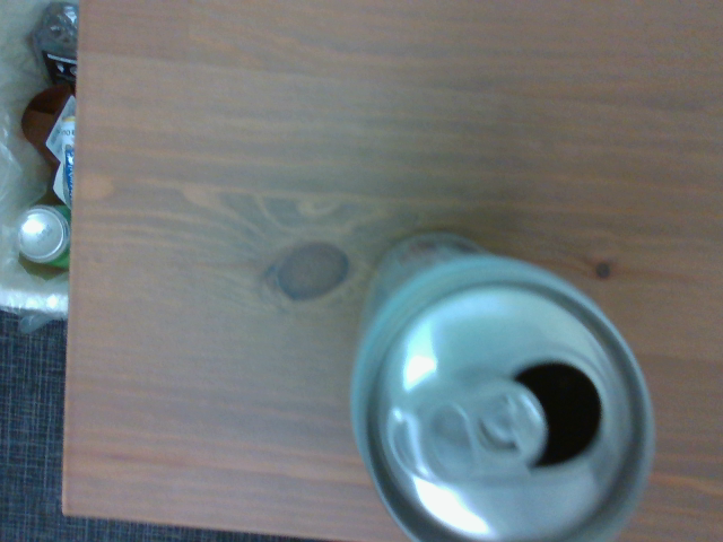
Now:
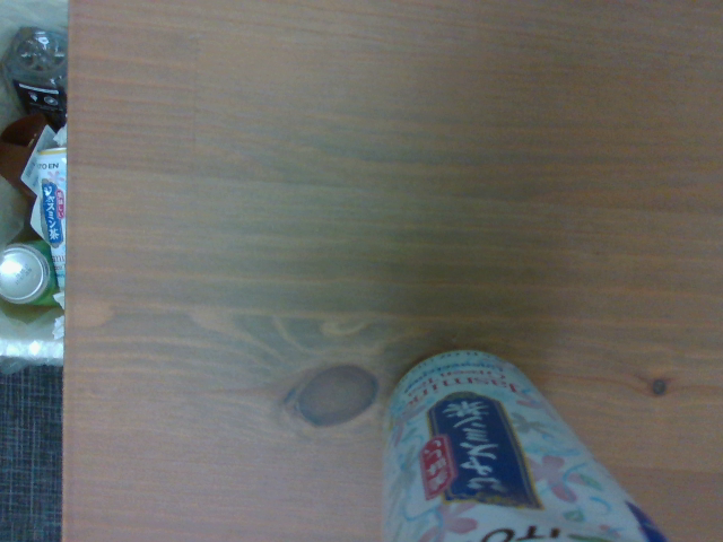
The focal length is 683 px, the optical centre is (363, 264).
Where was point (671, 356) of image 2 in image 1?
[613, 239]
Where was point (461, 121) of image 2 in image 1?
[424, 19]
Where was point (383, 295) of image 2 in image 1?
[353, 178]
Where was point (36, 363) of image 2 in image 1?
[54, 316]
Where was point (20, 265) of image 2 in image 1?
[42, 226]
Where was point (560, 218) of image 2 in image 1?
[513, 109]
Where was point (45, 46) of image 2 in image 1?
[73, 21]
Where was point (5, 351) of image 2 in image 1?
[24, 304]
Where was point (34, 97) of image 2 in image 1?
[61, 68]
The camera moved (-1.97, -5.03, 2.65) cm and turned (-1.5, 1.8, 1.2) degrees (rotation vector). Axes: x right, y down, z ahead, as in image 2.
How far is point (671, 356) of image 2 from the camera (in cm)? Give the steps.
In image 1: (613, 239)
Lens distortion: small
With the camera's turn undone = (613, 239) rotated by (1.5, -1.8, -1.2) degrees = (589, 216)
Parallax in y = 216 − 356 = -140 px
Pixels from centre = 216 − 264 = -48 px
Depth = (focal length × move down − pixels from centre × move ahead) / parallax = (683 × (-5.03) − (-48) × 2.65) / (-140) = (-3435.49 − (-127.2)) / (-140) = -3308.29 / (-140) = 23.6 cm
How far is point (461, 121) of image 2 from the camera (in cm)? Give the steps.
In image 1: (424, 19)
Lens distortion: small
With the camera's turn undone = (424, 19) rotated by (1.5, -1.8, -1.2) degrees = (398, -2)
Parallax in y = -2 − 121 = -123 px
Pixels from centre = -2 − 264 = -266 px
Depth = (focal length × move down − pixels from centre × move ahead) / parallax = (683 × (-5.03) − (-266) × 2.65) / (-123) = (-3435.49 − (-704.9)) / (-123) = -2730.59 / (-123) = 22.2 cm
